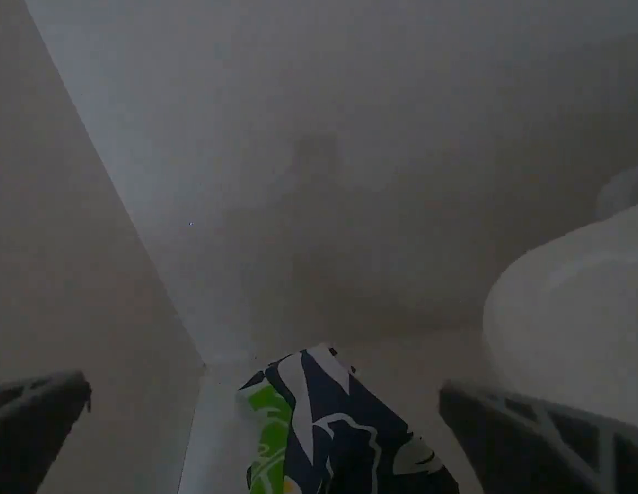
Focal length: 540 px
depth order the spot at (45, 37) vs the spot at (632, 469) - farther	the spot at (45, 37)
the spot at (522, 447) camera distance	9 centimetres
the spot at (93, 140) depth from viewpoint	42 centimetres
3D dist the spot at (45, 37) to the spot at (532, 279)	37 centimetres
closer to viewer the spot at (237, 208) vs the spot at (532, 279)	the spot at (532, 279)
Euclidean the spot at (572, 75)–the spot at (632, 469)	39 centimetres
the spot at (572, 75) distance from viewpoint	40 centimetres
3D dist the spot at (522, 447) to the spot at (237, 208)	40 centimetres
